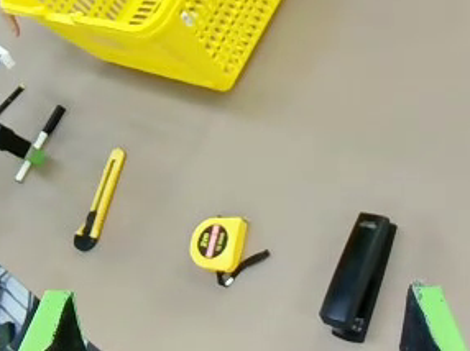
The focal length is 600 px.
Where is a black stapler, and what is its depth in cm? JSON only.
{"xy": [345, 310], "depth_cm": 50.0}
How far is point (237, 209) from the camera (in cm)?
66.9
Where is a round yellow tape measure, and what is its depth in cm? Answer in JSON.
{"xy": [219, 240], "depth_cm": 63.7}
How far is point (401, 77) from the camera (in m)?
0.64
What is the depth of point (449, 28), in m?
0.64
